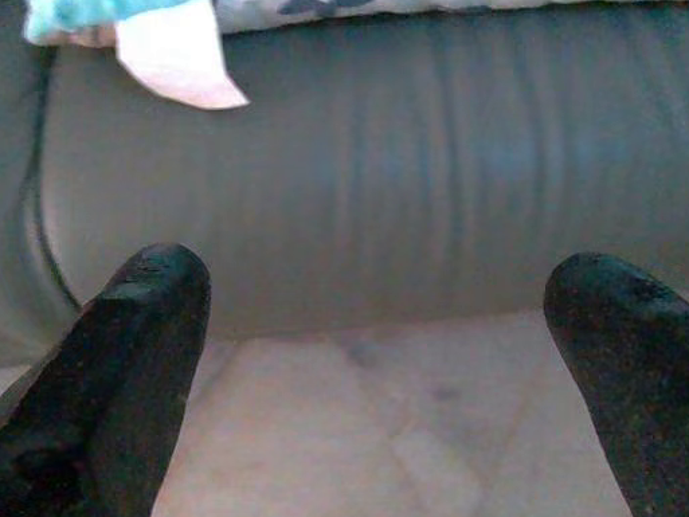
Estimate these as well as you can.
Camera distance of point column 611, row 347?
roughly 8.0 cm
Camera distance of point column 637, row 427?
roughly 7.4 cm
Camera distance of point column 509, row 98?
roughly 26.5 cm
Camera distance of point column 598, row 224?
roughly 28.5 cm
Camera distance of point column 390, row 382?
roughly 66.1 cm
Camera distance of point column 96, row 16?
roughly 24.0 cm
